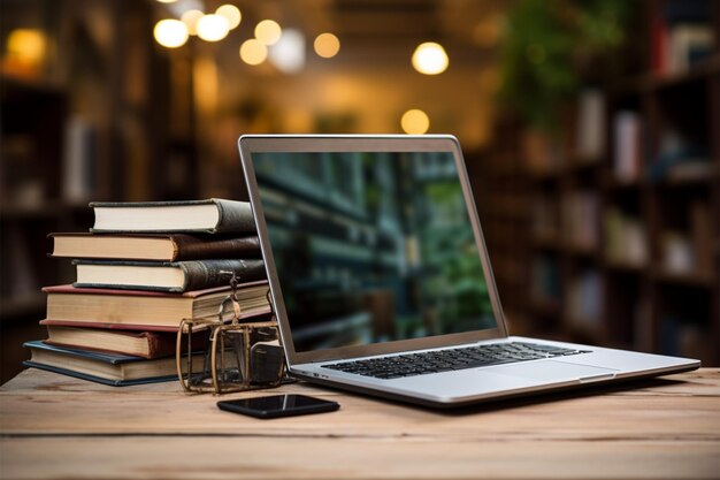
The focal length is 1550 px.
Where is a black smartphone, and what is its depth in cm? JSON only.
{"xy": [278, 405], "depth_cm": 134.5}
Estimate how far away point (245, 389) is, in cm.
144.3
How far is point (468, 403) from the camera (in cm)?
132.3
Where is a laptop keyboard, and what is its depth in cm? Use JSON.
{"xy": [450, 360], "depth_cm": 147.2}
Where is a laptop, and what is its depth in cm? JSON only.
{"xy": [400, 276], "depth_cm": 154.9}
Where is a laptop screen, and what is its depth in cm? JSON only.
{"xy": [372, 246], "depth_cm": 153.8}
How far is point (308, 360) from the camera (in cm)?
145.9
